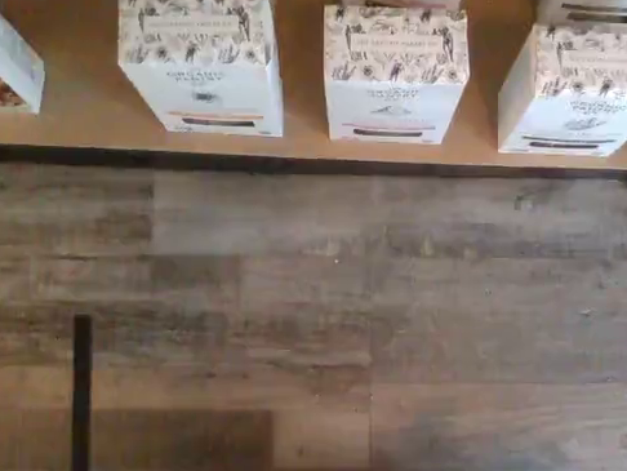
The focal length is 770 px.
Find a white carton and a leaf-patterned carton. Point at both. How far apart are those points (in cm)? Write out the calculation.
White carton: at (583, 87), depth ≈ 65.0 cm
Leaf-patterned carton: at (398, 67), depth ≈ 64.7 cm
Difference across the image ≈ 15.5 cm
Depth difference = 65.0 - 64.7 = 0.3 cm
Distance = √(difference across the image² + depth difference²) = √(15.5² + 0.3²) = 15.5 cm
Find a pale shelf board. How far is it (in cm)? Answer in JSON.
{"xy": [93, 110], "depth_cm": 81.1}
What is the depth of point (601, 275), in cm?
89.8
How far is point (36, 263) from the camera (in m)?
0.865
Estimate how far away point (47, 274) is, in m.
0.865
